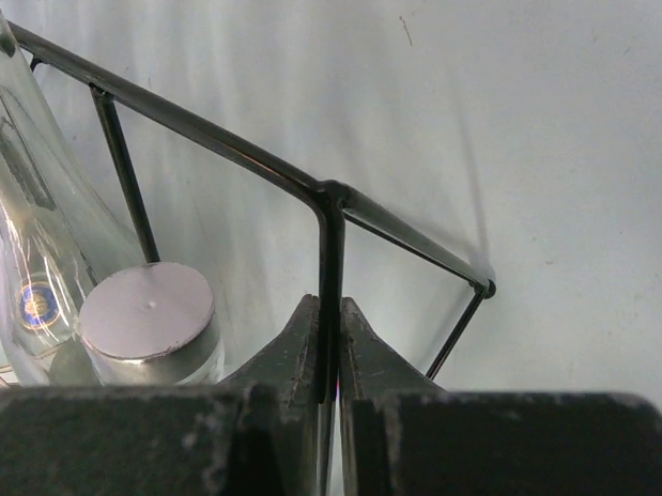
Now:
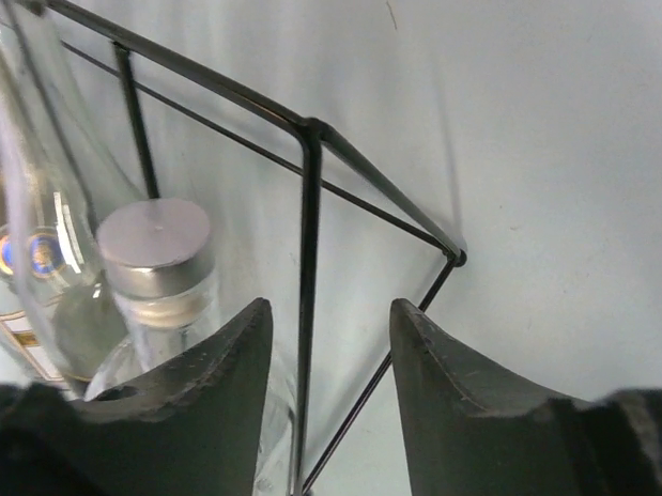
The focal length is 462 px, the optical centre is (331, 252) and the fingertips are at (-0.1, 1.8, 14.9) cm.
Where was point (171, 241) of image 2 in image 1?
[168, 318]
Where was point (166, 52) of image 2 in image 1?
[158, 101]
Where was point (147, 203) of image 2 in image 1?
[141, 269]
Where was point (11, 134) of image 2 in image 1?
out of view
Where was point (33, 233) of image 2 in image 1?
[24, 284]
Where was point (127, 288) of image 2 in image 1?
[116, 379]
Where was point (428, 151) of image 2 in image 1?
[450, 177]
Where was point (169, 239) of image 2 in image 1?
[165, 316]
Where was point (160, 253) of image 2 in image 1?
[154, 339]
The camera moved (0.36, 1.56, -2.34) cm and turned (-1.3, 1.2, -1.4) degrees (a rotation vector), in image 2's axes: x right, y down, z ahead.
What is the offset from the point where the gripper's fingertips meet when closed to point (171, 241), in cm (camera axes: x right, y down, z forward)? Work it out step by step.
Match in image 1: (168, 318)
Lens distortion: small
With the camera's turn undone = (168, 318) rotated by (1.3, -1.2, 1.4) degrees = (156, 304)
Shift in y = 304 − 241 = 63 px
Pixels from centre = 304 − 252 = 52 px
Depth = (focal length × move down − pixels from centre × move ahead) / shift = (462 × 1.56 − 52 × (-2.34)) / 63 = (720.72 − (-121.68)) / 63 = 842.4 / 63 = 13.4 cm
Right of the camera = (x − centre x) × depth / focal length = (171 − 331) × 13.4 / 462 = -4.6 cm
Down from the camera = (y − centre y) × depth / focal length = (241 − 252) × 13.4 / 462 = -0.3 cm
From the fingertips = (right, down, depth) − fingertips = (-4.6, -0.3, 13.4) − (-0.1, 1.8, 14.9) = (-4.5, -2.1, -1.5) cm
If I closed now, would that point be between the fingertips? no
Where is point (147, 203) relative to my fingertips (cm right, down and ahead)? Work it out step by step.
Match in image 1: (141, 269)
Lens distortion: small
With the camera's turn undone = (141, 269) rotated by (1.3, -1.2, 1.4) degrees = (129, 254)
Shift in y = 254 − 203 = 51 px
Pixels from centre = 254 − 252 = 2 px
Depth = (focal length × move down − pixels from centre × move ahead) / shift = (462 × 1.56 − 2 × (-2.34)) / 51 = (720.72 − (-4.68)) / 51 = 725.4 / 51 = 14.2 cm
Right of the camera = (x − centre x) × depth / focal length = (147 − 331) × 14.2 / 462 = -5.7 cm
Down from the camera = (y − centre y) × depth / focal length = (203 − 252) × 14.2 / 462 = -1.5 cm
From the fingertips = (right, down, depth) − fingertips = (-5.7, -1.5, 14.2) − (-0.1, 1.8, 14.9) = (-5.6, -3.3, -0.7) cm
If I closed now, would that point be between the fingertips? no
